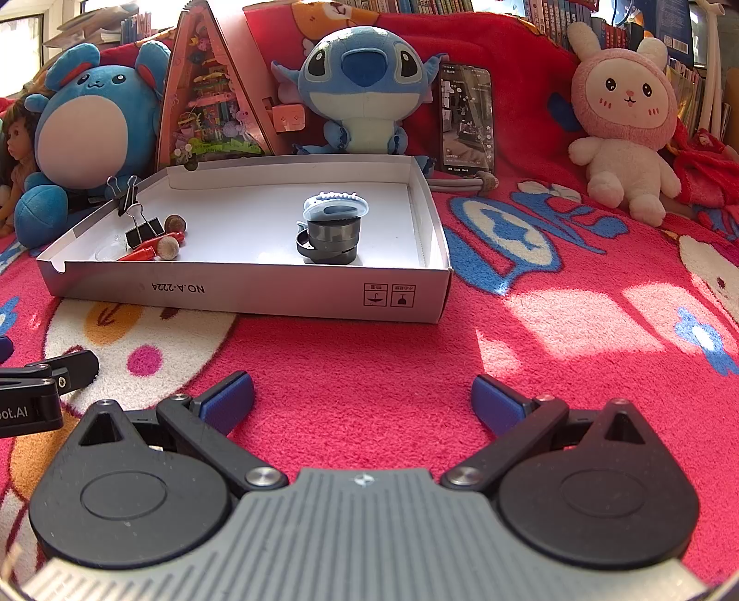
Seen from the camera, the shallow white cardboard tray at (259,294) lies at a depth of 17.9 cm.
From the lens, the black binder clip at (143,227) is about 24.7 cm away.
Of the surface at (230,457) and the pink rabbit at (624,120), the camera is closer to the surface at (230,457).
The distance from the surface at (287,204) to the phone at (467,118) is 27.1 cm.
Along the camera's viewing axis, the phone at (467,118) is 40.2 cm out.
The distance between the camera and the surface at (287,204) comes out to 31.3 cm.
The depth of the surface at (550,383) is 15.0 cm.
